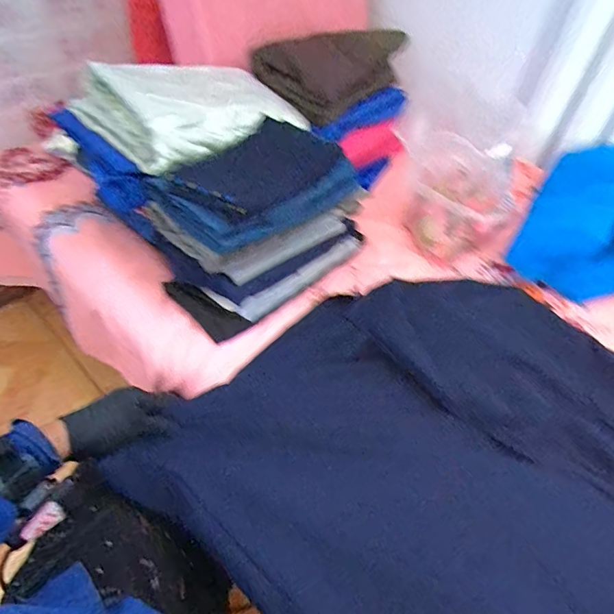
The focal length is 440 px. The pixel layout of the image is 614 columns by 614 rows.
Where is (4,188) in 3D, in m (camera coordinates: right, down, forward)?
(-0.510, -0.199, 0.750)

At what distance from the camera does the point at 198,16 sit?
2.938ft

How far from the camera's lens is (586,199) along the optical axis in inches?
31.68

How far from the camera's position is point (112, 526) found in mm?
461

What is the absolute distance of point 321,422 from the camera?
535 millimetres

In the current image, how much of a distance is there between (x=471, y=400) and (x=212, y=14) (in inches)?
35.83

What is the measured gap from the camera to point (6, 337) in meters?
1.115

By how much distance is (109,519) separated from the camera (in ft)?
1.513

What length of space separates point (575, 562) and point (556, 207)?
60.9cm

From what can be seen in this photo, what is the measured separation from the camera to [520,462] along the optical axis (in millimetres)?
503

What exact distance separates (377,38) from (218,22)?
352 mm

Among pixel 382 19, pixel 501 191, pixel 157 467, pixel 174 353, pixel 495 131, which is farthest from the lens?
pixel 382 19

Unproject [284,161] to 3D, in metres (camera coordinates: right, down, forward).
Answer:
(-0.032, -0.208, 0.634)

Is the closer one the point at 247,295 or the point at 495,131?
the point at 247,295

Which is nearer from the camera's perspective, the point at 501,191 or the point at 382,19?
the point at 501,191

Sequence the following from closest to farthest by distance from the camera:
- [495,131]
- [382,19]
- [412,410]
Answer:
[412,410], [495,131], [382,19]

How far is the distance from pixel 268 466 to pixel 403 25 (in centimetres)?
120.3

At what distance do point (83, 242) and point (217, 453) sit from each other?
1.341 ft

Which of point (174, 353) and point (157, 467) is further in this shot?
point (174, 353)

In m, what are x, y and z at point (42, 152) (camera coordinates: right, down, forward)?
(-0.475, -0.278, 0.799)

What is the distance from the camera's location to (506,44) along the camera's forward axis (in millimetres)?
995

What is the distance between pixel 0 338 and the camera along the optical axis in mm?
1113

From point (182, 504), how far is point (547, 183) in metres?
0.883
